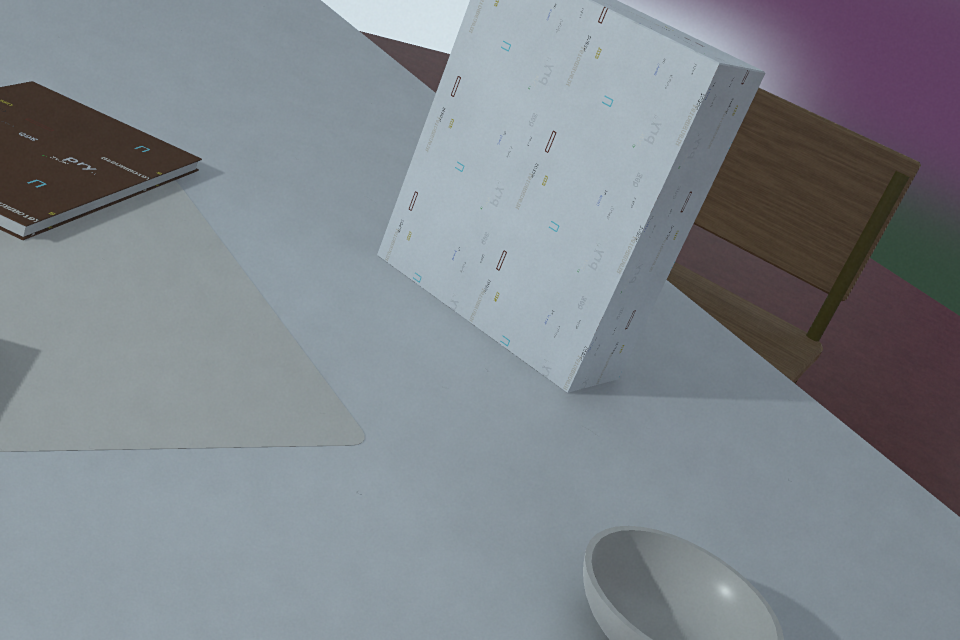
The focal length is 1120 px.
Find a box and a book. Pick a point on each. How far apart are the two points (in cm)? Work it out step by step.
Box: pixel (564, 176), depth ≈ 65.8 cm
Book: pixel (72, 160), depth ≈ 68.5 cm
Difference in the image plane ≈ 29.8 cm
Depth difference = 68.5 − 65.8 = 2.7 cm
Straight-line distance = √(difference in the image plane² + depth difference²) = √(29.8² + 2.7²) = 29.9 cm
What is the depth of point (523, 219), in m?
0.68
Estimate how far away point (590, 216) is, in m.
0.65
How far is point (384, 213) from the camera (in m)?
0.84
